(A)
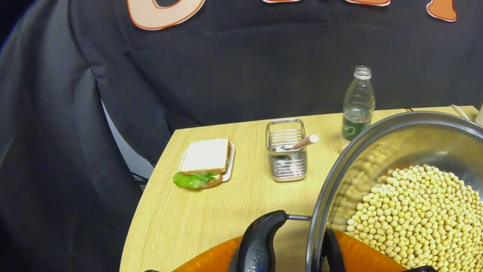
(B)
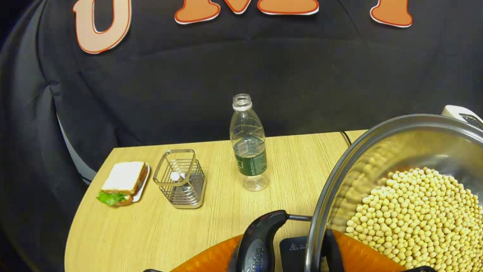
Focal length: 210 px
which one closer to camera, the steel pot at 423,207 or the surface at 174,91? the steel pot at 423,207
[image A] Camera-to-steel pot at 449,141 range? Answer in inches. 5.5 inches
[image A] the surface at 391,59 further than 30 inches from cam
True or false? false
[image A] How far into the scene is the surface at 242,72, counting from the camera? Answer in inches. 22.8 inches
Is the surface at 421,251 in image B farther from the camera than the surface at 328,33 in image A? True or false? false
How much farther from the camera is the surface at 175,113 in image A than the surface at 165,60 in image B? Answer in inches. 6.7 inches
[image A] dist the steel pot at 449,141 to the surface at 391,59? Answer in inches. 18.0 inches
